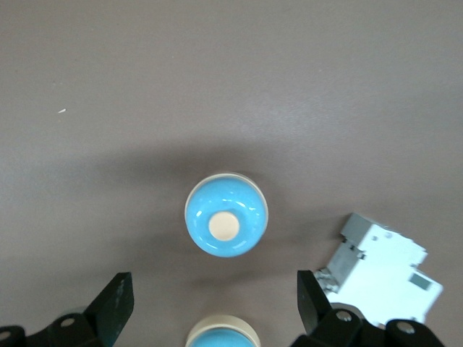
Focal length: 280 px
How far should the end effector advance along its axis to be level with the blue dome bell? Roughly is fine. 2 cm
